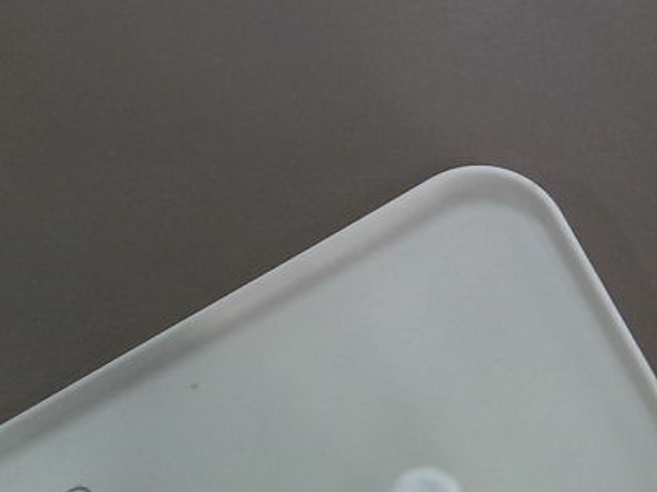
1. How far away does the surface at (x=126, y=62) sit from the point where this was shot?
34.5 centimetres
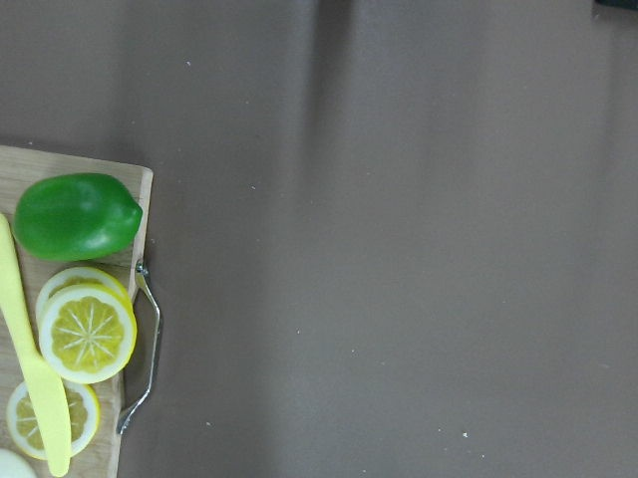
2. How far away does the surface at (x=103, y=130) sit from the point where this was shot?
30.7 centimetres
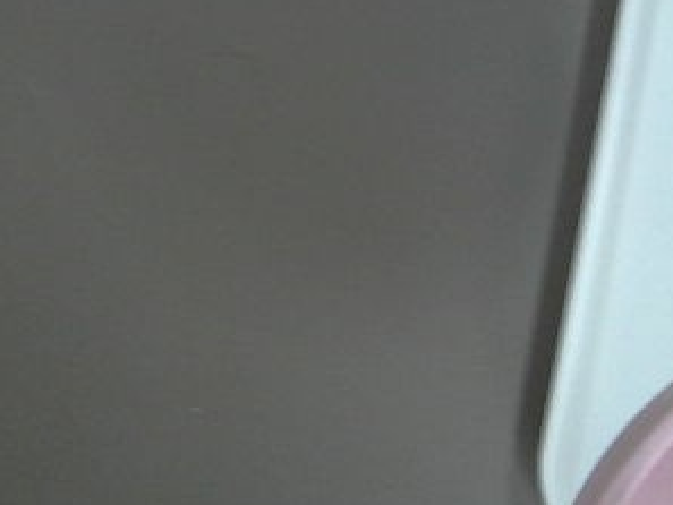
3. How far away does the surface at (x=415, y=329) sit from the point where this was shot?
33.7 centimetres
